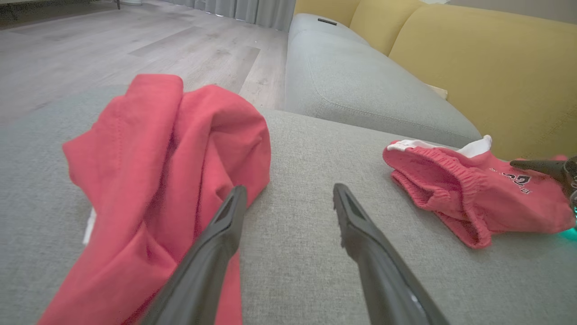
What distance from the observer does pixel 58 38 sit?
124.6 cm

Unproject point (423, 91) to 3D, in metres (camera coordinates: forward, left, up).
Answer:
(0.735, -0.454, 0.274)

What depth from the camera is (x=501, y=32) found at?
27.35 inches

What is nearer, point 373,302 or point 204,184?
point 373,302

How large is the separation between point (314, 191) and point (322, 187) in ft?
0.04

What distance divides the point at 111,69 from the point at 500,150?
66.25 inches

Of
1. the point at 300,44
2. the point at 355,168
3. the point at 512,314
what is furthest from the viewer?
the point at 300,44

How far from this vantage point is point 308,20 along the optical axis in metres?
1.66

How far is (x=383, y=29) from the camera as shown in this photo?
151.2 cm

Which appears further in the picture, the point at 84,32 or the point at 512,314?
the point at 84,32

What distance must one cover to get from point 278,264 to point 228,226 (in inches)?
3.21

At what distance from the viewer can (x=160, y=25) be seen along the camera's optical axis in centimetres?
194.2

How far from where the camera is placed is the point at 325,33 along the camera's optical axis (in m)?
1.25

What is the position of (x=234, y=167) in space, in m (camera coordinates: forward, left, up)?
(0.154, 0.038, 0.004)

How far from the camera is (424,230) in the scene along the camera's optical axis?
202 mm

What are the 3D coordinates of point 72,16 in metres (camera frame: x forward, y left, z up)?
(1.621, 1.714, 1.246)

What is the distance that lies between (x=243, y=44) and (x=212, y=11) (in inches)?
58.75

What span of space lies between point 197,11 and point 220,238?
145.18 inches

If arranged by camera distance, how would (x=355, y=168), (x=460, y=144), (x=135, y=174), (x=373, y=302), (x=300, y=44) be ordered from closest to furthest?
1. (x=373, y=302)
2. (x=135, y=174)
3. (x=355, y=168)
4. (x=460, y=144)
5. (x=300, y=44)

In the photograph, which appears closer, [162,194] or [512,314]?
[162,194]

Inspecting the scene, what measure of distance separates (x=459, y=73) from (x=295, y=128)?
0.89m

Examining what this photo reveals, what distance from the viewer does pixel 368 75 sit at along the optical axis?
0.69 m

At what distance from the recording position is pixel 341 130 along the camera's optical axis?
0.34m
